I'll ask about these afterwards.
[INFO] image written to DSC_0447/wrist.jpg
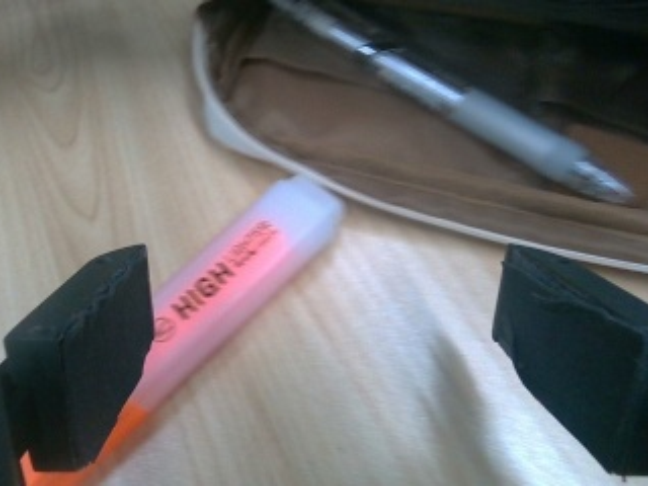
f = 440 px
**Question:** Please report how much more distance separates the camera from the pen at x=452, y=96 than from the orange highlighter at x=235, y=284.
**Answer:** Roughly 2.6 cm

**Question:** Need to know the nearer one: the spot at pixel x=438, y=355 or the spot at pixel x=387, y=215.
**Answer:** The spot at pixel x=438, y=355

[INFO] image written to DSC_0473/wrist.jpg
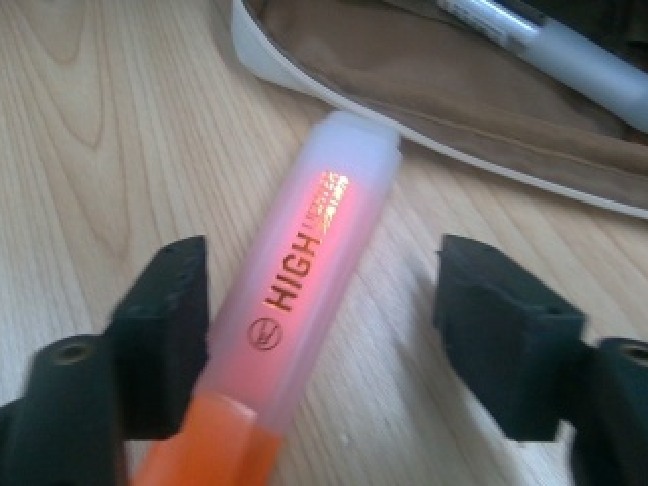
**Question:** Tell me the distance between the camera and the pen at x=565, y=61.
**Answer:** Roughly 12.7 cm

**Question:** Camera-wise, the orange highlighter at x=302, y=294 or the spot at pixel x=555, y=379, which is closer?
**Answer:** The spot at pixel x=555, y=379

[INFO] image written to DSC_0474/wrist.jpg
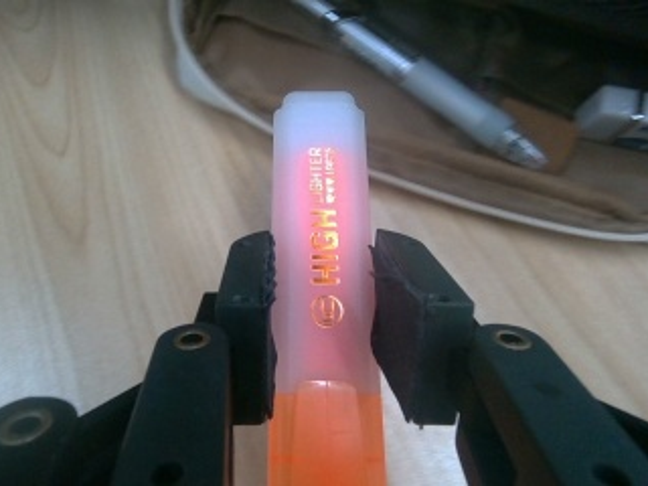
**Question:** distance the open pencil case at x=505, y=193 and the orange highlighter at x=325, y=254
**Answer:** Roughly 8.6 cm

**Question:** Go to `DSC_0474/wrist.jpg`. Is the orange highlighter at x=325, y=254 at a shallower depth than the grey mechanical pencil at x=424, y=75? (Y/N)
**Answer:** Y

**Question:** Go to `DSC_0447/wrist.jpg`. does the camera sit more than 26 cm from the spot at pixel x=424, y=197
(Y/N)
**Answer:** N

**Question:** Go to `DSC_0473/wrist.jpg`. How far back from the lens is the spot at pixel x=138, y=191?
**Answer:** Roughly 12.3 cm

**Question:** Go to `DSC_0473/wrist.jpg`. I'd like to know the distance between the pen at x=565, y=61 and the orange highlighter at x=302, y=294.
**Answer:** Roughly 9.9 cm

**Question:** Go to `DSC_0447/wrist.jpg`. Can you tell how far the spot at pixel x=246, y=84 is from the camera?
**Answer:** Roughly 16.7 cm

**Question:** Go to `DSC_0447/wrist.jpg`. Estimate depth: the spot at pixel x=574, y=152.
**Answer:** Roughly 13.5 cm

